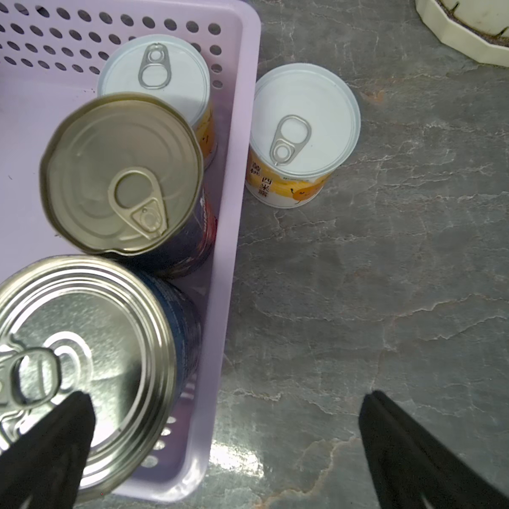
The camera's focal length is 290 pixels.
Tell me which way, left or right, the TCP should go for the blue Progresso can seen at (124,198).
=> left
in gripper frame, up/down to the blue Progresso can seen at (124,198), in metres? Count down as positive.
=> -0.049
Given the gripper's current pointing direction, how far ahead of the fingertips is the blue Progresso can seen at (124,198), in metres?
=> 0.062
how much sideways and how much vertical for the gripper to target the white-topped can seen at (305,130)
[metres] Count right and down as positive.
=> 0.052, -0.069
What's the along-axis gap between the gripper tips and the white-topped can seen at (305,130), in metres?
=> 0.135
